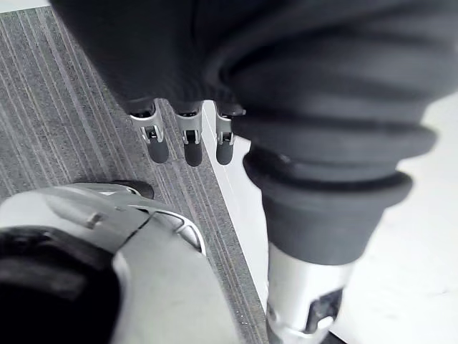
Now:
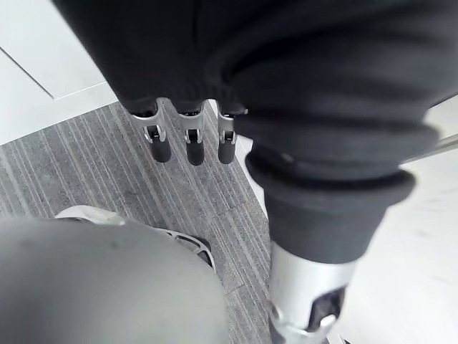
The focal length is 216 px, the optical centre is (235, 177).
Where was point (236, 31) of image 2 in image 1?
on the gripper
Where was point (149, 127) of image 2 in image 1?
on the gripper
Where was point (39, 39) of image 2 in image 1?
out of view
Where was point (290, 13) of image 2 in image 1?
on the gripper
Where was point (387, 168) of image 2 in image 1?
on the gripper
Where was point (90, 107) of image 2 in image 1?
[13, 7]
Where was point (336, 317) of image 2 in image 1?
on the gripper
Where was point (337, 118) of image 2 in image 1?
on the gripper
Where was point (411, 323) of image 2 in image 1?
hidden
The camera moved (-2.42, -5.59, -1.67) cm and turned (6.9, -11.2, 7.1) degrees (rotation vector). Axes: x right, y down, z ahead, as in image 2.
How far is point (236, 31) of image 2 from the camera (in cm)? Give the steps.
Same point in image 1: it moves with the camera, so can't triangulate
Estimated depth: about 5.2 cm
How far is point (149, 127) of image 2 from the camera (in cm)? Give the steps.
Same point in image 1: it moves with the camera, so can't triangulate
Estimated depth: about 14.7 cm
